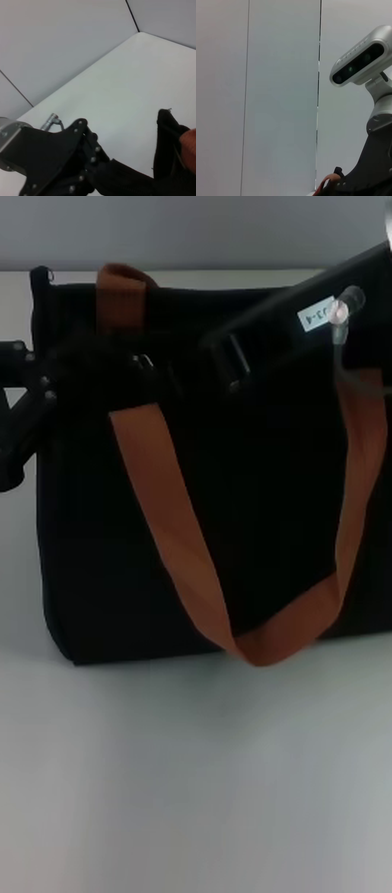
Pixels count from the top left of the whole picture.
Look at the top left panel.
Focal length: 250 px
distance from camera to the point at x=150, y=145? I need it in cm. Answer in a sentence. The estimated depth of the point at x=150, y=145 from the camera is 44.5 centimeters.
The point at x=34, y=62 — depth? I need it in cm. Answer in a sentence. In camera coordinates, the point at x=34, y=62 has a depth of 70.3 centimeters.
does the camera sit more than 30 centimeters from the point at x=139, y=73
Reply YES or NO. YES
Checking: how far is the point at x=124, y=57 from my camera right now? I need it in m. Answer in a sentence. The distance between the lens and the point at x=124, y=57 is 0.702 meters.
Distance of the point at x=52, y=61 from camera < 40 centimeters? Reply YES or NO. NO
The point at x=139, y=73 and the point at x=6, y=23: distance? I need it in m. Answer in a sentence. Between the point at x=139, y=73 and the point at x=6, y=23, the distance is 0.360 meters.
